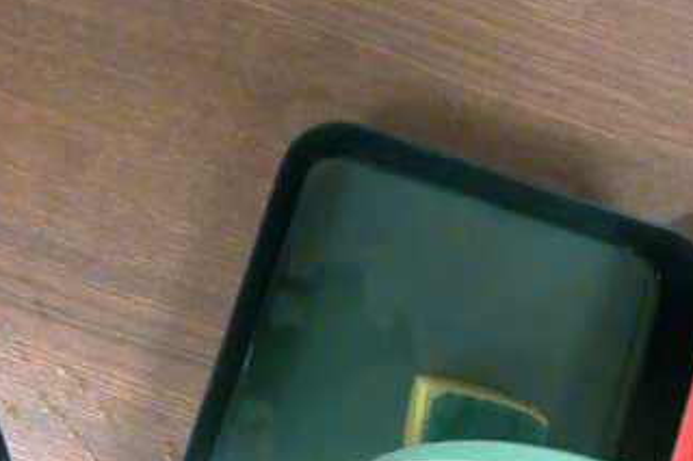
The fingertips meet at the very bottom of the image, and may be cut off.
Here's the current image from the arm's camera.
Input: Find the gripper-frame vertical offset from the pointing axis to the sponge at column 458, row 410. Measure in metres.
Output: 0.137 m down
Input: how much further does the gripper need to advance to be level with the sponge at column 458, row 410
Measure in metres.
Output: 0.157 m
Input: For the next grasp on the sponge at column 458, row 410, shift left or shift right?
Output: right
